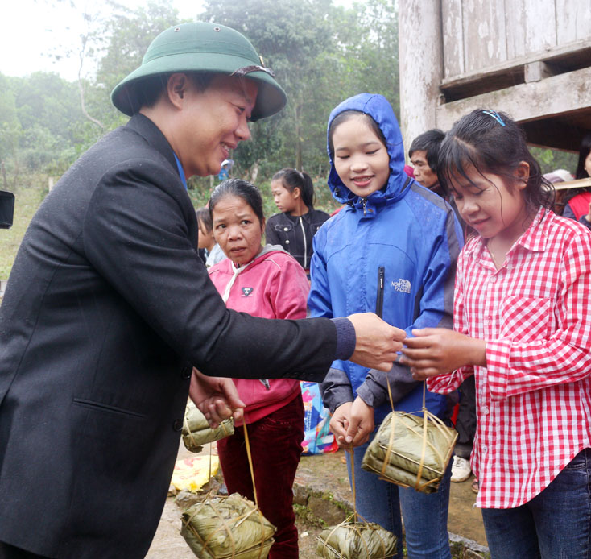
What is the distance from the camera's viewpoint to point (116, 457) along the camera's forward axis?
151 cm

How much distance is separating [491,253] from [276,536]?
178cm

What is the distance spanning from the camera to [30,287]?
59.4 inches

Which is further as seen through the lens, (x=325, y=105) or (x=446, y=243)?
(x=325, y=105)

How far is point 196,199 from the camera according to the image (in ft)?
69.5

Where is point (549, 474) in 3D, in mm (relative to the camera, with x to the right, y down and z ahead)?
(768, 588, 1676)

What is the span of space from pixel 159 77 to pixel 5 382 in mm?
1014

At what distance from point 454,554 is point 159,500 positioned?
2.04m

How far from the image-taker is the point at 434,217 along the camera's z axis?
221cm

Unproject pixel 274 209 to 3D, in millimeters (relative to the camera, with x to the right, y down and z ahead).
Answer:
(-819, -2705, 21281)

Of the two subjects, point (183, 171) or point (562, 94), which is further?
point (562, 94)

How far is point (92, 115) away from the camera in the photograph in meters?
31.4

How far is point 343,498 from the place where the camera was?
371cm

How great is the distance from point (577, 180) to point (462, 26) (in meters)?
1.51

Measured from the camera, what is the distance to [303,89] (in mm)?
25047

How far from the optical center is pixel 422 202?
2.26 meters

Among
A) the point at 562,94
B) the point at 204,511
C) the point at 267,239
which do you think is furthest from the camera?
the point at 267,239

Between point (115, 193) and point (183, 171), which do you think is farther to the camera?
point (183, 171)

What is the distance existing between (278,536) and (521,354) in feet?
5.59

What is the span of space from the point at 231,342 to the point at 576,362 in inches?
40.6

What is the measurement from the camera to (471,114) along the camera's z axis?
198 cm

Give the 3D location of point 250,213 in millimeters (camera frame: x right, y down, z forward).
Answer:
(-257, -376, 3135)

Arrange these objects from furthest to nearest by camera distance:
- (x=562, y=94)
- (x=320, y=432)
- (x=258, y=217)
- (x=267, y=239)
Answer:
(x=267, y=239), (x=320, y=432), (x=562, y=94), (x=258, y=217)
